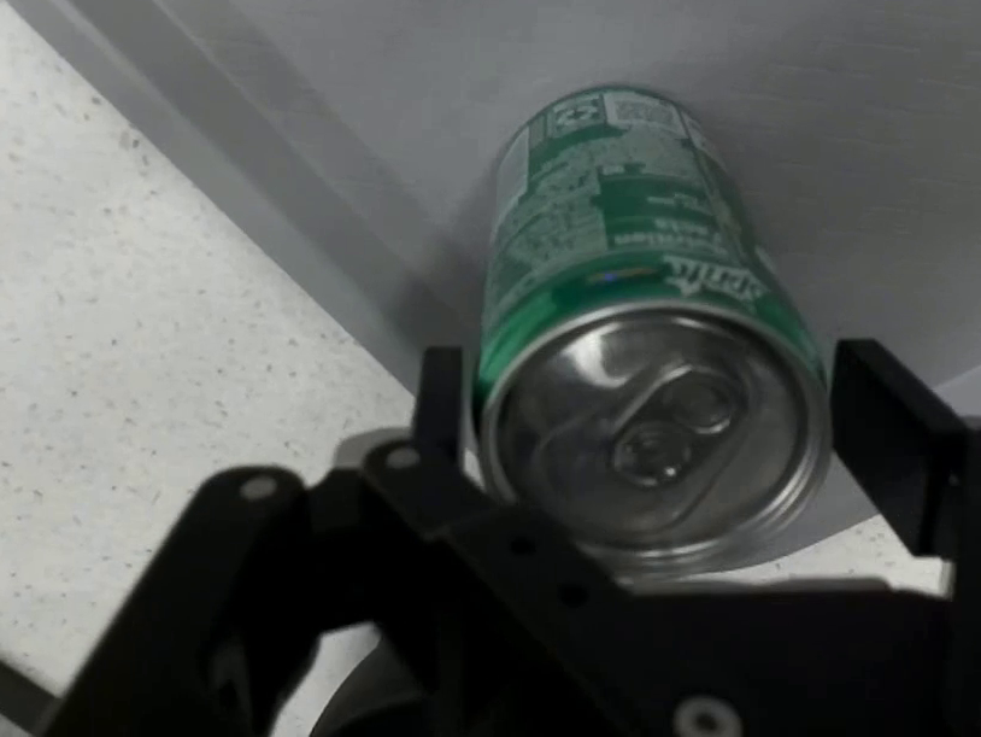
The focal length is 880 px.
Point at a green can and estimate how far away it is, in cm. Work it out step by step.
Location: (641, 284)
Edges: (481, 331), (810, 331)
Size in pixels = 810 - 481 = 329 px
True size: about 5.2 cm
Depth = focal length * true size / size in pixels = 880 * 5.2 / 329 = 13.9 cm
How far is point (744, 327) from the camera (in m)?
0.13
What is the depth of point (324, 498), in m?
0.12
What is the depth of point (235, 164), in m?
0.21
